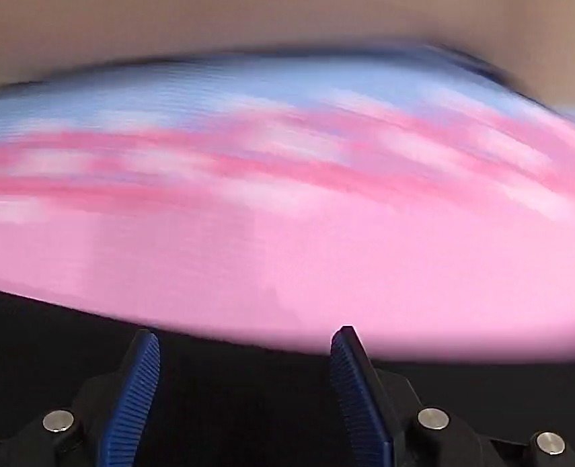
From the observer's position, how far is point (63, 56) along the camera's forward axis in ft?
1.187

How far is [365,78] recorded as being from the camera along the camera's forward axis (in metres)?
0.369

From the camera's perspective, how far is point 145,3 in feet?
1.018

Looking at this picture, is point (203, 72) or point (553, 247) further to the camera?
point (203, 72)

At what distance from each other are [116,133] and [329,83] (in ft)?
0.640

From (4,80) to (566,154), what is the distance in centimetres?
59.6

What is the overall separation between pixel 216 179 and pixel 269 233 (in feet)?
0.204

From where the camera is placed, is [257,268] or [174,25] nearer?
[257,268]

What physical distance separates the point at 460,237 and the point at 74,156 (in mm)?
297

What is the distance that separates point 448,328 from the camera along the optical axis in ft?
0.670

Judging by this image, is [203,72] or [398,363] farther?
[203,72]

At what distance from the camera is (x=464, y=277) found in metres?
0.227

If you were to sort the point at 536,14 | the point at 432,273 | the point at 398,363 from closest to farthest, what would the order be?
the point at 398,363
the point at 432,273
the point at 536,14

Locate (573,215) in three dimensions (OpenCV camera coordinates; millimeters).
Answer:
(219, -14, 261)

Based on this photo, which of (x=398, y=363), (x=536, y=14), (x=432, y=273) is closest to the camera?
(x=398, y=363)

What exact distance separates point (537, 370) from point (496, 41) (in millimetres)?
319

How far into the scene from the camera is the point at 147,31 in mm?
346

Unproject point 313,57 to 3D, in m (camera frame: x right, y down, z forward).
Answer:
(0.029, -0.178, 0.395)

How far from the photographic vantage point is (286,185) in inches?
10.94

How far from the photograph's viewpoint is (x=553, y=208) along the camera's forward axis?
0.876ft

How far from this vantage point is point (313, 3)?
332mm

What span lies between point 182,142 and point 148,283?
13.5cm

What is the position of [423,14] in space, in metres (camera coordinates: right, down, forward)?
(0.134, -0.208, 0.344)
